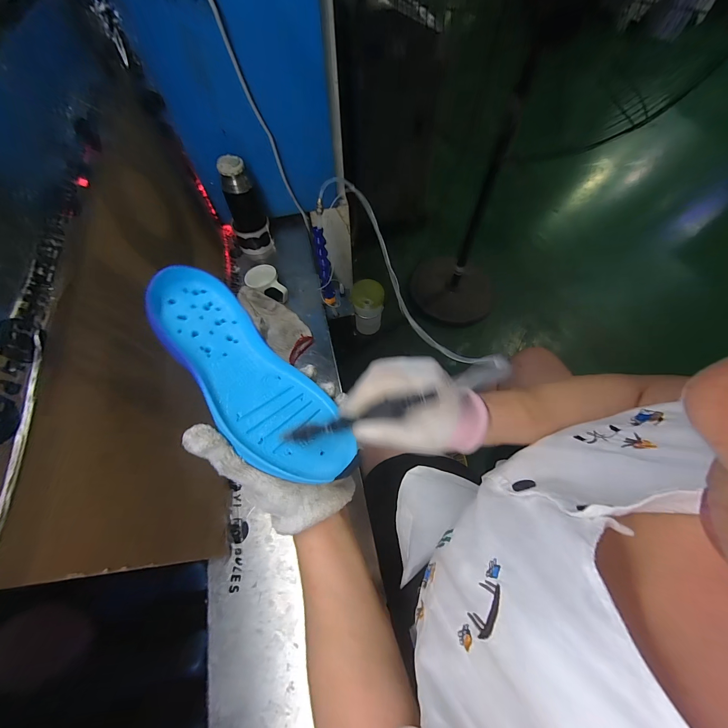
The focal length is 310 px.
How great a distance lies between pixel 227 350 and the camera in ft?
1.02

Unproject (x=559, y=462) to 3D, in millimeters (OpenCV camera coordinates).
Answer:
(158, 80, 254)

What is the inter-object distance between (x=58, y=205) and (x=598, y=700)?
0.49 metres

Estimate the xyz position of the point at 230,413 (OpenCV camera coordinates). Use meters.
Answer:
(-0.123, 0.046, 0.288)

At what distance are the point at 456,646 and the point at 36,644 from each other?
47.7 centimetres

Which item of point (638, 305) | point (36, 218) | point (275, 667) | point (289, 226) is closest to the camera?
point (36, 218)

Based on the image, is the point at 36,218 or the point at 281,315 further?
the point at 281,315

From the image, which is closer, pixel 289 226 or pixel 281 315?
pixel 281 315

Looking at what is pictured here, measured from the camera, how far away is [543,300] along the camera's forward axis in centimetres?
177.3

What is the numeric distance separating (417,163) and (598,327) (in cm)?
132.2

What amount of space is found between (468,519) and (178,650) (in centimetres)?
46.6

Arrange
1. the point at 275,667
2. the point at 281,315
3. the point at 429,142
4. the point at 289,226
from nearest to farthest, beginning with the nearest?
1. the point at 275,667
2. the point at 281,315
3. the point at 289,226
4. the point at 429,142

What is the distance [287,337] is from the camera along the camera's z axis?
0.60 metres

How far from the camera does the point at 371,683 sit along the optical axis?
0.770ft

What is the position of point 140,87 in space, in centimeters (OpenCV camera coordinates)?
(-34.7, -43.0, 48.9)

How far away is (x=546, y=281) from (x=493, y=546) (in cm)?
193.0

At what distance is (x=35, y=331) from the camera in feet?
0.79

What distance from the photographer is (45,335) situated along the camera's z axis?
0.24m

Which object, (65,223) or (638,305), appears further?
(638,305)

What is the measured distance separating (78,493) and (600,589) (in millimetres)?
356

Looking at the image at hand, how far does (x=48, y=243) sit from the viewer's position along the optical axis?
0.895 feet

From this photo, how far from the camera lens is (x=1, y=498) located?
19.5cm

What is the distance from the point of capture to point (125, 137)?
0.43 metres
